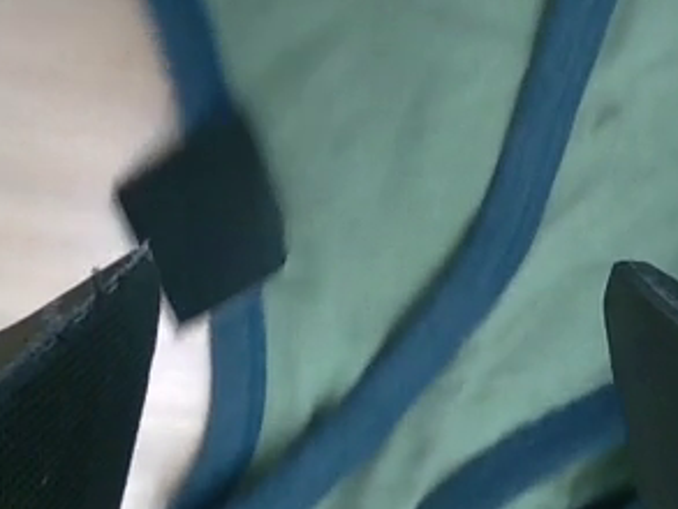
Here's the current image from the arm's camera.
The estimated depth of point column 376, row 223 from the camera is 240 millimetres.
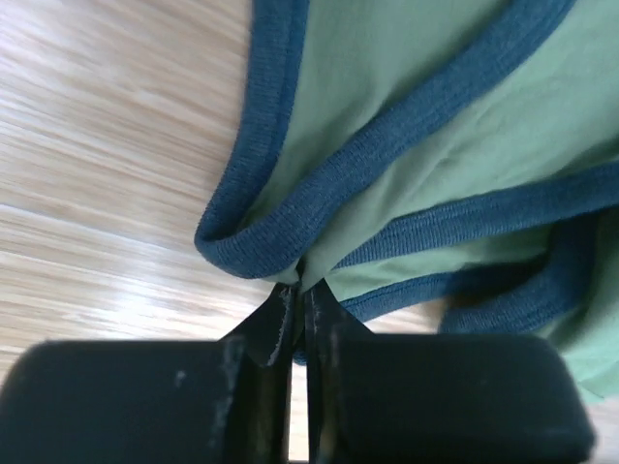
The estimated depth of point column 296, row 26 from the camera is 101 millimetres.
